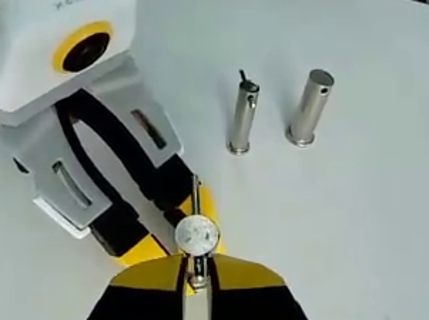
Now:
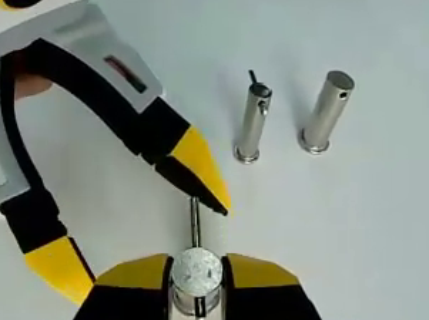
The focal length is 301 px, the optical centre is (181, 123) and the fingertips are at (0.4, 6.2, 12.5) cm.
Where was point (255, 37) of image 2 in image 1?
[248, 43]
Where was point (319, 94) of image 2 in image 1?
[303, 91]
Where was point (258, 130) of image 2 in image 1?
[248, 123]
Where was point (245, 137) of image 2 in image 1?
[237, 130]
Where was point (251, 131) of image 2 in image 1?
[242, 125]
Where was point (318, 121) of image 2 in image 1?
[303, 116]
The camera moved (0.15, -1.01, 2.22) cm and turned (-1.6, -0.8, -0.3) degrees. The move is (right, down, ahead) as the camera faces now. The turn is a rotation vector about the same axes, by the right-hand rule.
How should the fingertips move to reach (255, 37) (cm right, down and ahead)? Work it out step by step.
In image 1: (248, 43)
Lens distortion: small
Without the rotation = (248, 43) rotated by (1.6, 0.8, 0.3) degrees = (253, 34)
Parallax in y = 34 - 37 = -3 px, too small to triangulate
Depth by eye ≈ 31.8 cm
Right of the camera ≈ 8.3 cm
Down from the camera ≈ -9.5 cm
From the fingertips = (right, down, depth) - fingertips = (8.3, -9.5, 31.8) - (0.4, 6.2, 12.5) = (7.9, -15.7, 19.3) cm
Would the fingertips close on that exact spot? no
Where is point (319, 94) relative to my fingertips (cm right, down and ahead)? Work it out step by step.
In image 1: (303, 91)
Lens distortion: large, but it mostly cancels out here
Without the rotation = (303, 91) rotated by (1.6, 0.8, 0.3) degrees = (309, 83)
Parallax in y = 83 - 94 = -11 px
Pixels from centre = 83 - 123 = -40 px
Depth = (focal length × move down - pixels from centre × move ahead) / parallax = (301 × (-1.01) - (-40) × 2.22) / (-11) = (-304.01 - (-88.8)) / (-11) = -215.21 / (-11) = 19.6 cm
Right of the camera ≈ 9.7 cm
Down from the camera ≈ -2.0 cm
From the fingertips = (right, down, depth) - fingertips = (9.7, -2.0, 19.6) - (0.4, 6.2, 12.5) = (9.3, -8.2, 7.1) cm
Would the fingertips close on that exact spot? no
